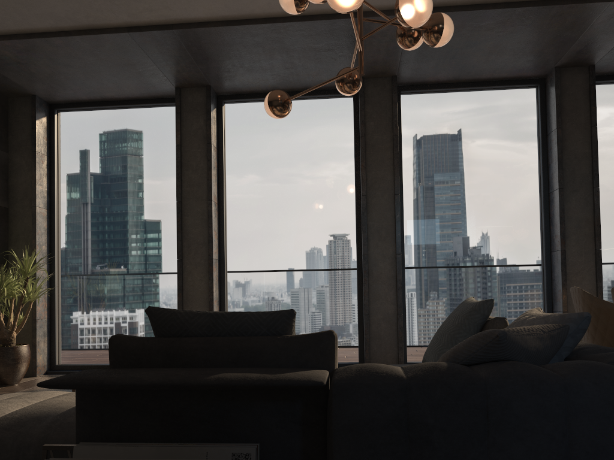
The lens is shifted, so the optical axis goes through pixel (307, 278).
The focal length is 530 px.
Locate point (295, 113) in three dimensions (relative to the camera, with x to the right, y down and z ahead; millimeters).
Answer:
(-120, -1782, 5711)

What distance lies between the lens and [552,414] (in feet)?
4.63

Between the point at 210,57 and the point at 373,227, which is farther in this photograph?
the point at 373,227

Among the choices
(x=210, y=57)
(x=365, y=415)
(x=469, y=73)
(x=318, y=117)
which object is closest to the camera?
(x=365, y=415)

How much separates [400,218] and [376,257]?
1.80ft

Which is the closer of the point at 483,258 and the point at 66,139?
the point at 483,258

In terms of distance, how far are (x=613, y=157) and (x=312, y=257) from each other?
3238 millimetres

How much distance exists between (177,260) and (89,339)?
1.42 m

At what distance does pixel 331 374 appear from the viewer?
1729mm

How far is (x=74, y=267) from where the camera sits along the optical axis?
5885 millimetres

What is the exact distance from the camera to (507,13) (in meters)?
4.18

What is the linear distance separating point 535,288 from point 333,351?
4.34 meters

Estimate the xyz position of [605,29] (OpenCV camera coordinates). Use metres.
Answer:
(2.51, -2.10, 4.46)

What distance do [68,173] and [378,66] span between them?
3.56 meters

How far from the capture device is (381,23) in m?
3.05

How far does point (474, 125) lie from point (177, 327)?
4.67 metres

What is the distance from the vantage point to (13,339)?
5.06 meters

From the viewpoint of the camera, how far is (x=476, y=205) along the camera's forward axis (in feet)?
18.1

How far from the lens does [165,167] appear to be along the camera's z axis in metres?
5.82

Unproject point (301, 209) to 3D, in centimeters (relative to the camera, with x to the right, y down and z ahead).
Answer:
(-6, -74, 568)

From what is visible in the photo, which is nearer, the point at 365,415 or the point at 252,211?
the point at 365,415

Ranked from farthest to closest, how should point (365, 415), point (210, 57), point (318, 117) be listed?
point (318, 117)
point (210, 57)
point (365, 415)

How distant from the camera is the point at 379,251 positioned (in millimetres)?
5322
